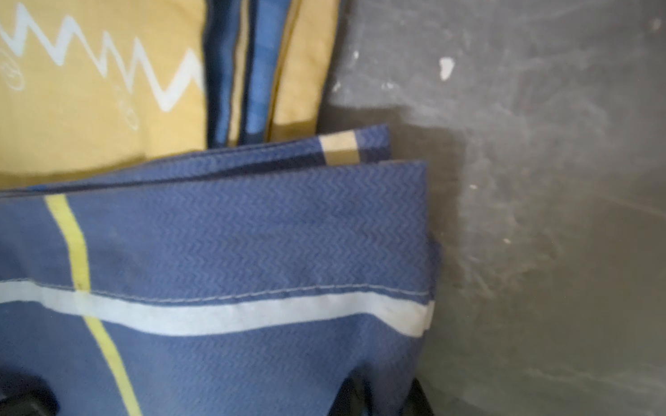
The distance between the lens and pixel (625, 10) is 5.7 cm.
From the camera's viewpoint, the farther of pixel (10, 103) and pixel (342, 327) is pixel (10, 103).
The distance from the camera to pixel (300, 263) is 7.9 cm.
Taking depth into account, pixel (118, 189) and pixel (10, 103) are 5.5 cm apart.
